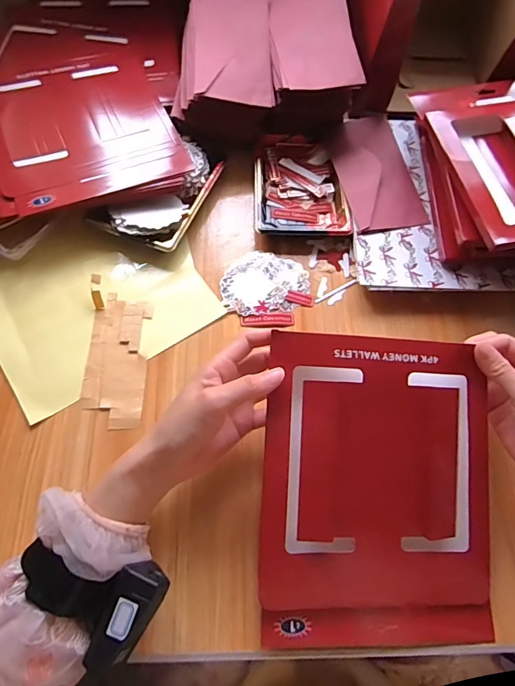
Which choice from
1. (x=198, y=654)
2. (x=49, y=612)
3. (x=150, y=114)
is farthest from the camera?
(x=150, y=114)

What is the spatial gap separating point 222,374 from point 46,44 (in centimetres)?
54.7

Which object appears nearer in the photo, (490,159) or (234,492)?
(234,492)

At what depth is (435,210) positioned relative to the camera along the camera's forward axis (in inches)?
19.17

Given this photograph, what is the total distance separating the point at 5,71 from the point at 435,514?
0.703m

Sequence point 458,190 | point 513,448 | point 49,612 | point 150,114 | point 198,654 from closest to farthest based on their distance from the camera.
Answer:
point 49,612 → point 198,654 → point 513,448 → point 458,190 → point 150,114

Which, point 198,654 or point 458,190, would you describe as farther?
point 458,190

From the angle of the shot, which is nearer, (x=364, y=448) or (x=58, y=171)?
(x=364, y=448)

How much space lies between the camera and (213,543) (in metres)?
0.362

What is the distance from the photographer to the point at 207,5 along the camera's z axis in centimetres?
52.7

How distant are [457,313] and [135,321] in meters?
0.354

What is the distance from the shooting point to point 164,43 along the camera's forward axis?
0.584m

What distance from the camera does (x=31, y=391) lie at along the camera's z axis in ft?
1.338

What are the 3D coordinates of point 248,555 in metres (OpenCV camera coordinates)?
(-0.008, 0.184, 0.359)

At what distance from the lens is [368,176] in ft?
1.652

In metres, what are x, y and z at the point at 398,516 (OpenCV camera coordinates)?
(0.116, 0.143, 0.342)

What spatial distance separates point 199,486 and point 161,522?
0.142ft

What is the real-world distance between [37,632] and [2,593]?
0.121 ft

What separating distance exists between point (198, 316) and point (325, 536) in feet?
0.818

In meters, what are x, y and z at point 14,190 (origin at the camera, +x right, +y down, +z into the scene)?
(-0.263, -0.165, 0.450)

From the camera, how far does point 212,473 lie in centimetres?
38.6

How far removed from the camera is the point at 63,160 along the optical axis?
0.475 meters

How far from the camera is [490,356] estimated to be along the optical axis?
0.352 meters
